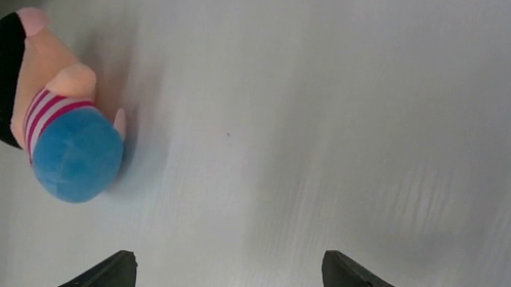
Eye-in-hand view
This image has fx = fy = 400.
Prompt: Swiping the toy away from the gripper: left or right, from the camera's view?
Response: Left.

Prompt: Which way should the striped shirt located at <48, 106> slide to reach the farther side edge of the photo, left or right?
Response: Right.

